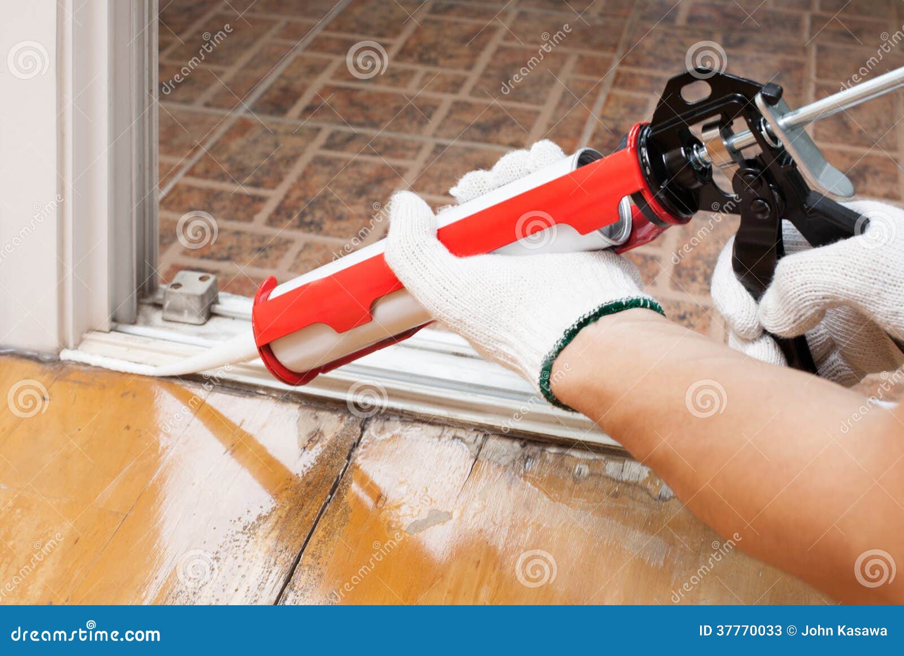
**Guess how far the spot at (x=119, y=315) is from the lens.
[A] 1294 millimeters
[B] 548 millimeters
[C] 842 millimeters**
[C]

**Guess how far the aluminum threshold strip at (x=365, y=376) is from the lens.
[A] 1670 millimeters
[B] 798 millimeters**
[B]

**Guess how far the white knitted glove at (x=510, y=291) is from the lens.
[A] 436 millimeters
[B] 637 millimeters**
[B]

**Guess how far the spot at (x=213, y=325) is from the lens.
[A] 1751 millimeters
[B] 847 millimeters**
[B]

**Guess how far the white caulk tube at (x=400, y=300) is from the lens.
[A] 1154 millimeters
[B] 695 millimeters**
[B]

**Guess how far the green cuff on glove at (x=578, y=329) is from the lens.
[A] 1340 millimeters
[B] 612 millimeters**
[B]

